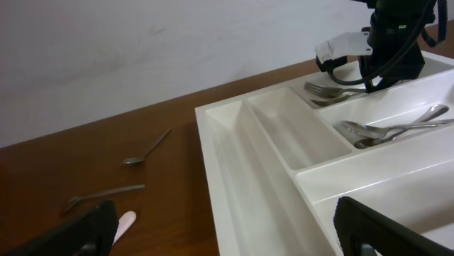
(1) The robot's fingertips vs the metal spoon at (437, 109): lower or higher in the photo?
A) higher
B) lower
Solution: B
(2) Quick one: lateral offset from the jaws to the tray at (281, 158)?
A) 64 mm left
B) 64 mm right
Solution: B
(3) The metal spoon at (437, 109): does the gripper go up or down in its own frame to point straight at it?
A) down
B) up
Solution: A
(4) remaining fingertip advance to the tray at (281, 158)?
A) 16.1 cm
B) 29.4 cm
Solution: A
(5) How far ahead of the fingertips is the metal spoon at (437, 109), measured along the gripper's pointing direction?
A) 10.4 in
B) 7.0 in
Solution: A
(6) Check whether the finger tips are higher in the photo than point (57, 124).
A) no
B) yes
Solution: A
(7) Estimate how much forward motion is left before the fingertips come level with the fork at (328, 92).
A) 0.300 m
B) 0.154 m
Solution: A
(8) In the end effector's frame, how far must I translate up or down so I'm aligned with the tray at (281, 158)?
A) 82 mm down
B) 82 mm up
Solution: A
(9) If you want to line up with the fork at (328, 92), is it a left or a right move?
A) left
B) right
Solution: B
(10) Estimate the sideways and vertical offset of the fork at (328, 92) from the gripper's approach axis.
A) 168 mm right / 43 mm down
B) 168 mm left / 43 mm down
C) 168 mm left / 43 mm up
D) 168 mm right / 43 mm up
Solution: A
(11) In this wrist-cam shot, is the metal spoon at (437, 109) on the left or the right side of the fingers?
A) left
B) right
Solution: B
